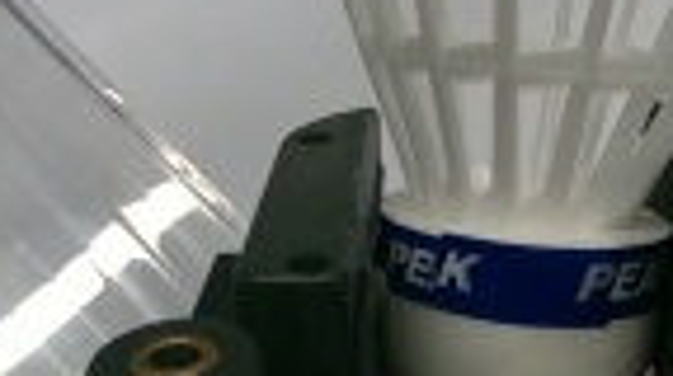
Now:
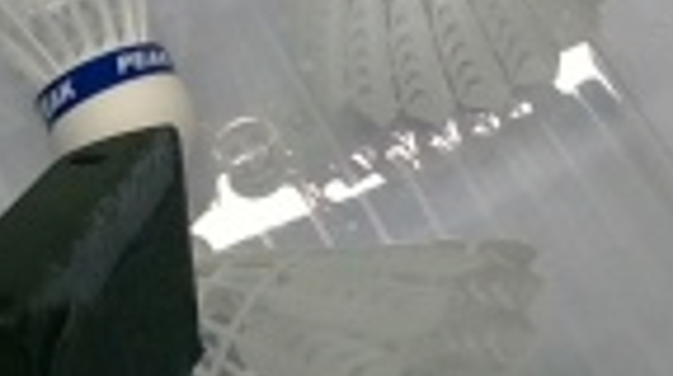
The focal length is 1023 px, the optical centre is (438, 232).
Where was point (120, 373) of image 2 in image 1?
on the gripper
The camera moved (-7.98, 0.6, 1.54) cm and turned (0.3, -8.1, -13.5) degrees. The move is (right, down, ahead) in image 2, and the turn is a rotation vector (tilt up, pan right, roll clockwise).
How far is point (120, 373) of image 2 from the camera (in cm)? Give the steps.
Match in image 1: it moves with the camera, so can't triangulate
Depth by eye ~ 8.8 cm
